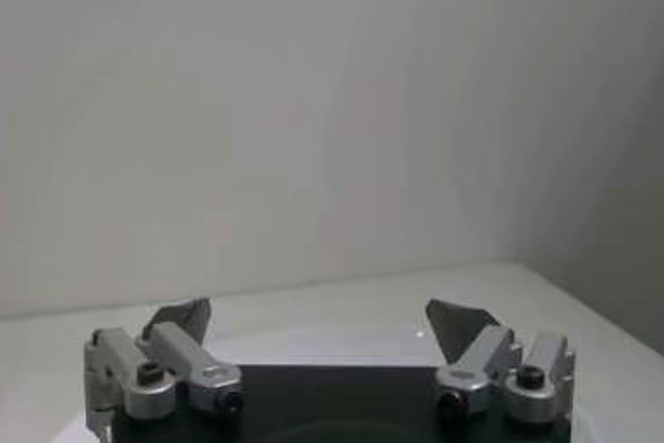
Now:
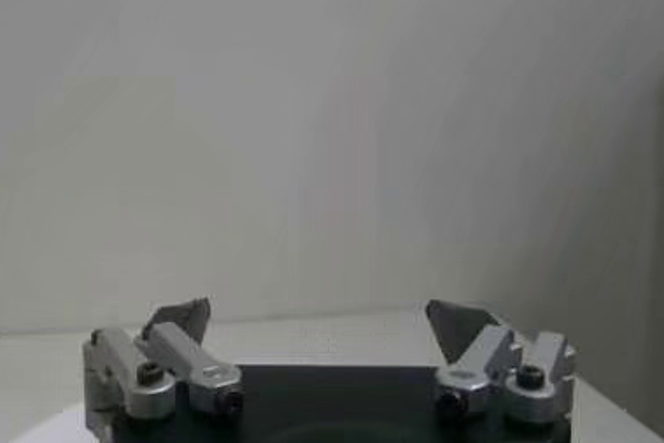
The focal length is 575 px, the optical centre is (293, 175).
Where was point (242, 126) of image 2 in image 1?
[269, 99]
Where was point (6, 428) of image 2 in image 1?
[71, 400]
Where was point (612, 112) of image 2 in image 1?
[641, 60]
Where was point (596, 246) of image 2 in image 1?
[628, 195]
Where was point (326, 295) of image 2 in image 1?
[361, 258]
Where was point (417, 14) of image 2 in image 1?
out of view
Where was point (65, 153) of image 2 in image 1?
[99, 137]
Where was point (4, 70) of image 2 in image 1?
[34, 60]
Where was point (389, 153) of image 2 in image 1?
[416, 116]
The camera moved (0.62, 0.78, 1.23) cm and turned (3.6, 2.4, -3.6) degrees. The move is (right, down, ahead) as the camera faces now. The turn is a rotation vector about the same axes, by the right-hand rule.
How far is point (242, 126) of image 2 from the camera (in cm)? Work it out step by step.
In image 1: (269, 99)
Lens distortion: small
Without the rotation = (269, 99) rotated by (-3.6, -2.4, 3.6) degrees = (249, 133)
Disparity in x = 249 - 242 = 7 px, too small to triangulate
Depth by eye ≈ 67.6 cm
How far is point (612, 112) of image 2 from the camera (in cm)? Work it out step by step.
In image 1: (641, 60)
Lens distortion: small
Without the rotation = (641, 60) rotated by (-3.6, -2.4, 3.6) degrees = (611, 120)
Disparity in y = 120 - 112 = 8 px, too small to triangulate
Depth by eye ≈ 71.3 cm
